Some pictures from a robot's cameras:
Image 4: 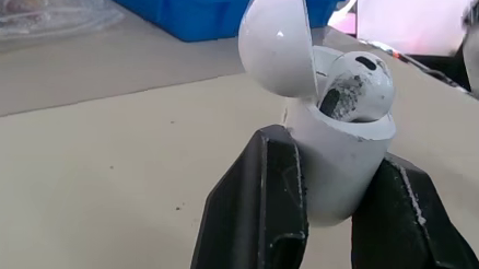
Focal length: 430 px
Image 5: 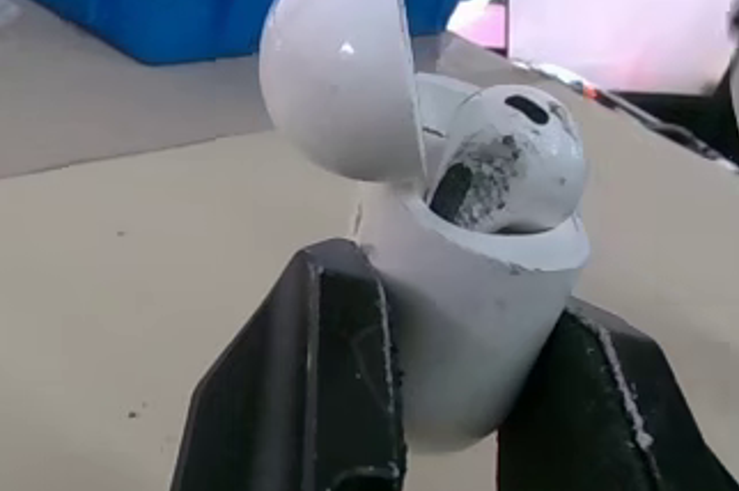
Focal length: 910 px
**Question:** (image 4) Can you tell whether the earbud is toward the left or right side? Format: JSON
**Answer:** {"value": "right"}

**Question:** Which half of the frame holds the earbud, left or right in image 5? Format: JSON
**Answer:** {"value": "right"}

